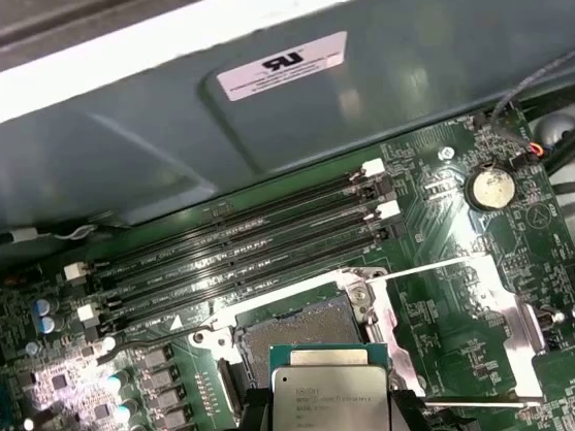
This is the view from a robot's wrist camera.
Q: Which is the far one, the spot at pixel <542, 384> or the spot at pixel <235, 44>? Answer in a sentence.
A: Of the pair the spot at pixel <542, 384> and the spot at pixel <235, 44>, the one farther out is the spot at pixel <542, 384>.
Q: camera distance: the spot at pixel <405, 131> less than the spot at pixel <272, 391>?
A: No
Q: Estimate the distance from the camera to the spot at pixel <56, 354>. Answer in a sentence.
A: As far as I can tell, the spot at pixel <56, 354> is 20.6 cm from the camera.
